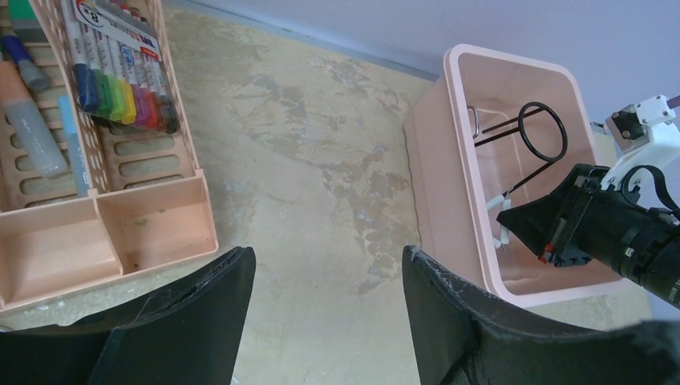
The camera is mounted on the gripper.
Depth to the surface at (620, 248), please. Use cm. 28.5 cm.
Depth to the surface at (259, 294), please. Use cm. 37.6 cm.
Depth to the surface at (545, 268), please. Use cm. 47.0 cm.
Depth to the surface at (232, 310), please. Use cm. 11.6 cm.
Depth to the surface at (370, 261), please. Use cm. 43.4 cm.
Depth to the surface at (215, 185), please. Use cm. 38.9 cm.
